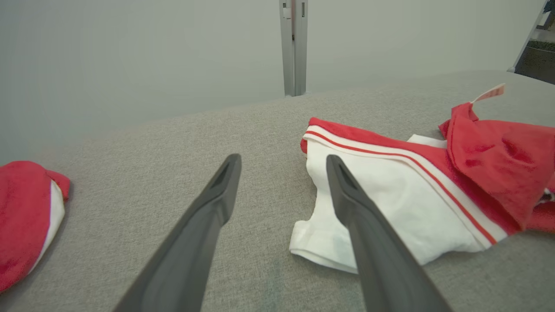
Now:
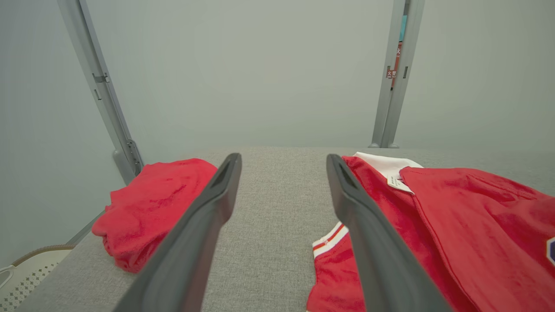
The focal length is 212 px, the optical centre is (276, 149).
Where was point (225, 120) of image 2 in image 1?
[104, 98]
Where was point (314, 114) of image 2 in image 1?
[215, 72]
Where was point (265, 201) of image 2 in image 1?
[125, 196]
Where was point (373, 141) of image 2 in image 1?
[286, 92]
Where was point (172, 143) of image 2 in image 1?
[43, 142]
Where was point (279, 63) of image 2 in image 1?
[152, 11]
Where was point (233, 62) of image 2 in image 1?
[87, 17]
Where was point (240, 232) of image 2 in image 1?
[80, 253]
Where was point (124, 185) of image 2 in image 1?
out of view
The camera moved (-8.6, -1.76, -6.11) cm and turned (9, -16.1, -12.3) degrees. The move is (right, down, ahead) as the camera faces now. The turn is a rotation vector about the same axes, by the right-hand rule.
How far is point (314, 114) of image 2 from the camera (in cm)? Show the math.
Match in image 1: (215, 72)
Lens distortion: small
Corrected for the turn = (215, 72) rotated by (-9, 16.1, 12.3) degrees = (290, 105)
Disparity in x = 290 - 314 = -24 px
Pixels from centre = 290 - 276 = 14 px
Depth = (focal length · move right - pixels from centre · move ahead) / disparity = (212 · (-8.6) - 14 · (-6.11)) / (-24) = (-1823.2 - (-85.54)) / (-24) = -1737.66 / (-24) = 72.4 cm
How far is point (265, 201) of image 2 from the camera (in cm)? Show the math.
Match in image 1: (125, 196)
Lens distortion: small
Corrected for the turn = (125, 196) rotated by (-9, 16.1, 12.3) degrees = (189, 198)
Disparity in x = 189 - 265 = -76 px
Pixels from centre = 189 - 276 = -87 px
Depth = (focal length · move right - pixels from centre · move ahead) / disparity = (212 · (-8.6) - (-87) · (-6.11)) / (-76) = (-1823.2 - 531.57) / (-76) = -2354.77 / (-76) = 31.0 cm
